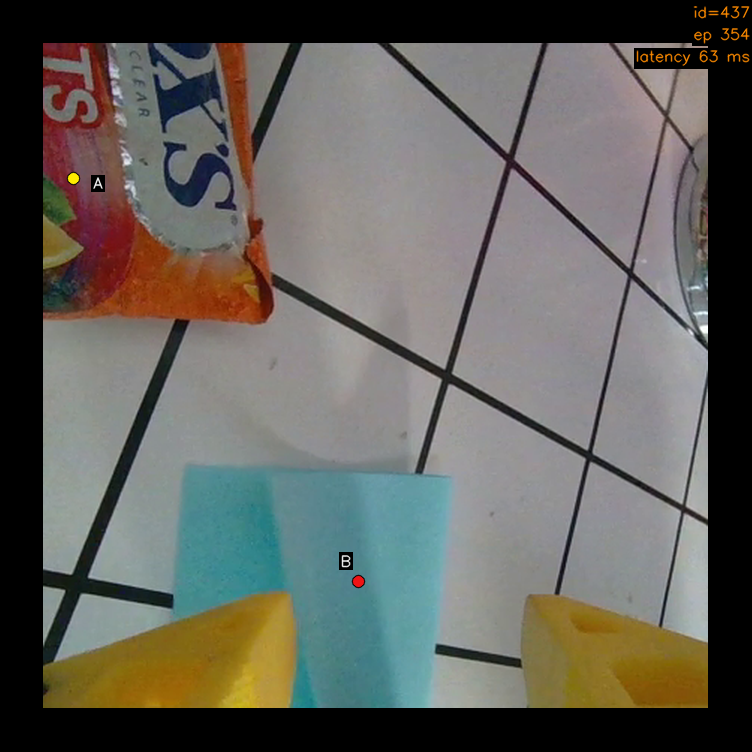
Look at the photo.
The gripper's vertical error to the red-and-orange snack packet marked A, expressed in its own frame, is 6 cm up.
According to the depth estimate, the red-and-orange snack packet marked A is 13 cm from the camera.
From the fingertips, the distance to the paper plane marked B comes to 12 cm.
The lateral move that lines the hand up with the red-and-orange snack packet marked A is 7 cm to the left.
